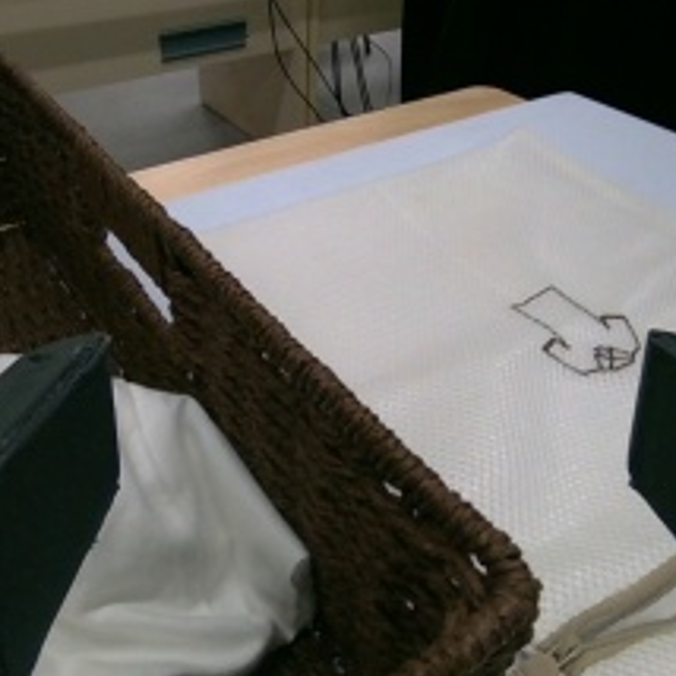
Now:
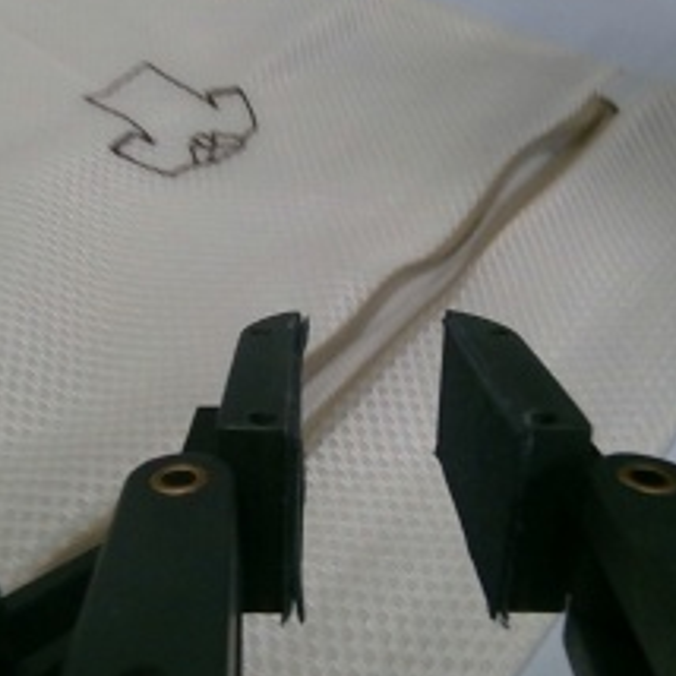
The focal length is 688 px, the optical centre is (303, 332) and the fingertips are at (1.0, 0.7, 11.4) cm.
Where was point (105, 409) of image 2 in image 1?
[578, 527]
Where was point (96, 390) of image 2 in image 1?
[568, 512]
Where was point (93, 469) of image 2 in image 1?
[579, 562]
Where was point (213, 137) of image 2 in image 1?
[610, 350]
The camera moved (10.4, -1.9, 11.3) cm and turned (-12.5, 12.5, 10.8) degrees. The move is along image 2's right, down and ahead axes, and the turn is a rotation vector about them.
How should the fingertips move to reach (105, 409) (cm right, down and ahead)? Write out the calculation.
Same point in image 1: (578, 527)
Lens distortion: small
Corrected for the turn = (578, 527) rotated by (12.5, -12.5, -10.8) degrees = (425, 329)
Parallax in x = 425 - 105 = 320 px
Pixels from centre = 425 - 303 = 122 px
Depth = (focal length · move right - pixels from centre · move ahead) / parallax = (688 · 10.4 - 122 · 11.3) / 320 = (7155.2 - 1378.6) / 320 = 5776.6 / 320 = 18.1 cm
Right of the camera = (x - centre x) · depth / focal length = (105 - 303) · 18.1 / 688 = -5.2 cm
Down from the camera = (y - centre y) · depth / focal length = (409 - 332) · 18.1 / 688 = 2.0 cm
From the fingertips = (right, down, depth) - fingertips = (-5.2, 2.0, 18.1) - (1.0, 0.7, 11.4) = (-6.2, 1.3, 6.7) cm
Would the fingertips close on that exact spot? no
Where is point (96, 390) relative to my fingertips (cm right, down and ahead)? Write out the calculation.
Same point in image 1: (568, 512)
Lens distortion: small
Corrected for the turn = (568, 512) rotated by (12.5, -12.5, -10.8) degrees = (415, 318)
Parallax in x = 415 - 96 = 319 px
Pixels from centre = 415 - 303 = 112 px
Depth = (focal length · move right - pixels from centre · move ahead) / parallax = (688 · 10.4 - 112 · 11.3) / 319 = (7155.2 - 1265.6) / 319 = 5889.6 / 319 = 18.5 cm
Right of the camera = (x - centre x) · depth / focal length = (96 - 303) · 18.5 / 688 = -5.6 cm
Down from the camera = (y - centre y) · depth / focal length = (390 - 332) · 18.5 / 688 = 1.6 cm
From the fingertips = (right, down, depth) - fingertips = (-5.6, 1.6, 18.5) - (1.0, 0.7, 11.4) = (-6.6, 0.9, 7.1) cm
Would the fingertips close on that exact spot? no
